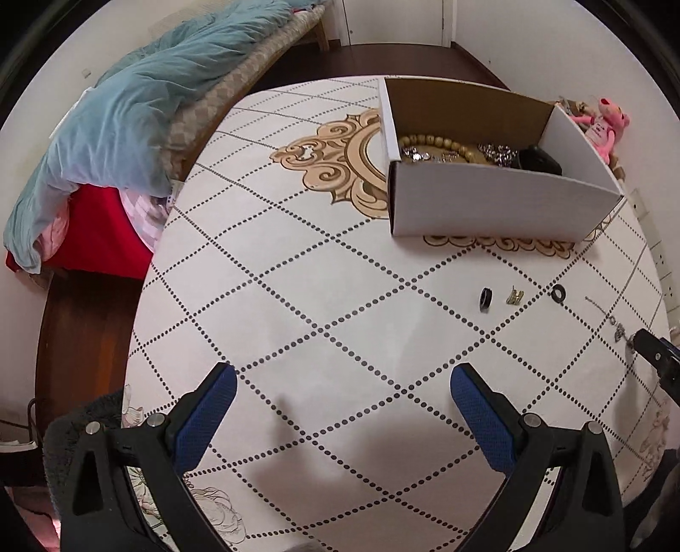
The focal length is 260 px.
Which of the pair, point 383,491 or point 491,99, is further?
point 491,99

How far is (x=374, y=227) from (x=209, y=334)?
144 millimetres

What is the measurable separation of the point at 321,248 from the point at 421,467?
0.526 ft

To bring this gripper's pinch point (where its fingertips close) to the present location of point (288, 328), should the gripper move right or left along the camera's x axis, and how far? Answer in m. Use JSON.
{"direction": "left", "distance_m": 0.034}

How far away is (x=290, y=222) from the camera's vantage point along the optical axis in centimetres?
19.9

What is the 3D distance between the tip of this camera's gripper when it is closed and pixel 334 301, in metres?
0.047

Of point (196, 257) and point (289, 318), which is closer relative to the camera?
point (289, 318)

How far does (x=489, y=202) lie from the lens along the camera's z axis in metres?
0.135

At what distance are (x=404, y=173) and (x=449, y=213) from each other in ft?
0.156

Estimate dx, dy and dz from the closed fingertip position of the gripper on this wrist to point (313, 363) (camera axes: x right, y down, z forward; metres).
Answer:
(-0.017, 0.011, 0.025)

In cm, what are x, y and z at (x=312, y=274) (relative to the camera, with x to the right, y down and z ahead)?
(-2.0, -1.0, 17.8)

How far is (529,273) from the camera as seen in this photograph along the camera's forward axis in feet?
0.513

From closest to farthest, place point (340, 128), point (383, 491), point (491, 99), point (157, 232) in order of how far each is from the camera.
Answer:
point (383, 491)
point (491, 99)
point (340, 128)
point (157, 232)

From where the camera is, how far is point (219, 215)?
0.214 meters

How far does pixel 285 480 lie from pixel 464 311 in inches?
6.19

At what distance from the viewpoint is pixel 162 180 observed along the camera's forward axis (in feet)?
0.972

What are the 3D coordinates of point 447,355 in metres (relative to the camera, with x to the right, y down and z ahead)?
(0.064, 0.041, 0.146)

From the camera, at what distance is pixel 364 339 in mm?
157

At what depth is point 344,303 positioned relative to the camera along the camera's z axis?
0.167 meters

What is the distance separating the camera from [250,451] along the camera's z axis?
0.137m

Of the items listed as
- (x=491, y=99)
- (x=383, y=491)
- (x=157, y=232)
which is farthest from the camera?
(x=157, y=232)

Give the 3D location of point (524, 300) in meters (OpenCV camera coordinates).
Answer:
(0.128, 0.008, 0.150)

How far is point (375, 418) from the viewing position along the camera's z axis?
5.42 inches

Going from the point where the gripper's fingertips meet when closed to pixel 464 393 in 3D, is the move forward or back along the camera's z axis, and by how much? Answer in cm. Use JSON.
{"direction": "back", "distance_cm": 3.2}

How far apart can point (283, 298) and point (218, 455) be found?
4.81 inches

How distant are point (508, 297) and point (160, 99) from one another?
51.0 cm

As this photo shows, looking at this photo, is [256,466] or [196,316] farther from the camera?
[196,316]
